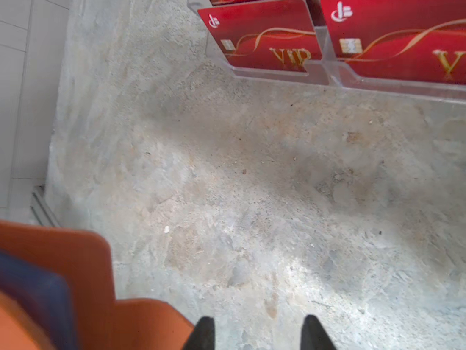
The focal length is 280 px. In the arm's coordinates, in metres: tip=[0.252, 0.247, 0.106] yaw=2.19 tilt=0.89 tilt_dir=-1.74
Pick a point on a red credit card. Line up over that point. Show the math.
Red credit card: pixel (263, 32)
Going straight down, the gripper lands at: (356, 278)
Gap right in the image ≈ -0.036 m
Gap up in the image ≈ 0.137 m
Image right, in the arm's axes = (cos(yaw), sin(yaw)) = (cos(2.19), sin(2.19)) = (-0.580, 0.814)
Image up, in the arm's axes = (-sin(yaw), cos(yaw)) = (-0.814, -0.580)
Move = gap right * image right + gap up * image up = -0.036 * (-0.580, 0.814) + 0.137 * (-0.814, -0.580) = (-0.091, -0.109) m
Target = tip + move = (0.252, 0.247) + (-0.091, -0.109) = (0.161, 0.138) m
Distance to move = sqrt((-0.091)^2 + (-0.109)^2) = 0.142 m
Lined up to begin with (within 0.02 m)? 0.142 >= 0.02, so no
